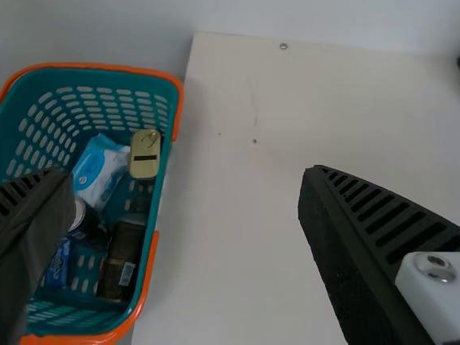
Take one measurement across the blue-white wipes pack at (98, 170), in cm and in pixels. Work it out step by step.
Physical span ≈ 7.9 cm
Endpoints: (79, 159), (117, 181)
Apparent span = √((117 - 79)² + (181 - 159)²) = 44 px
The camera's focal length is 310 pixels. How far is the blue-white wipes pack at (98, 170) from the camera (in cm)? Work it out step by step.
Distance from the camera = focal length · physical span / apparent span = 310 · 7.9 / 44 = 55.7 cm
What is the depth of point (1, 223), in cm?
8.1
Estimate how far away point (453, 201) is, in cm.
44.9
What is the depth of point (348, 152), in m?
0.484
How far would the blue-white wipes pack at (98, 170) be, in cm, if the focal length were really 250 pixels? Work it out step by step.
Distance from the camera = focal length · physical span / apparent span = 250 · 7.9 / 44 = 44.9 cm
